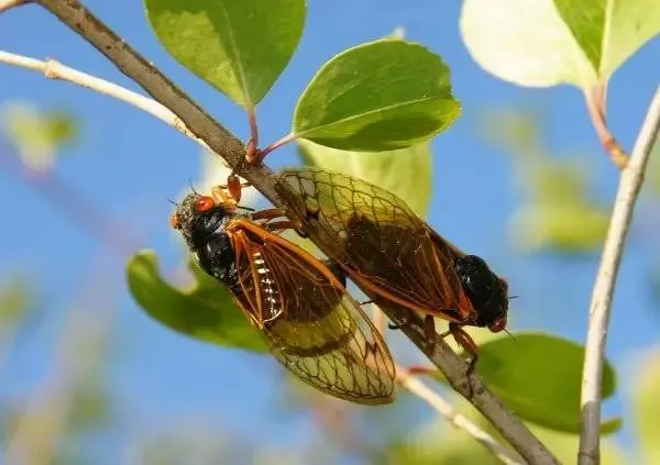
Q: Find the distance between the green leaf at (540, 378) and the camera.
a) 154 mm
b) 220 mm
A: b) 220 mm
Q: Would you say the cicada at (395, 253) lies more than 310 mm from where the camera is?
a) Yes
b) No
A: b) No
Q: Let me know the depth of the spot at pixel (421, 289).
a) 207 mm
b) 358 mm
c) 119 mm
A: a) 207 mm
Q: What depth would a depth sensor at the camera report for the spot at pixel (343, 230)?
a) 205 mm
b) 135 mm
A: a) 205 mm
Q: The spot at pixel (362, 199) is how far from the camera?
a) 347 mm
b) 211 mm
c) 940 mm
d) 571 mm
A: b) 211 mm
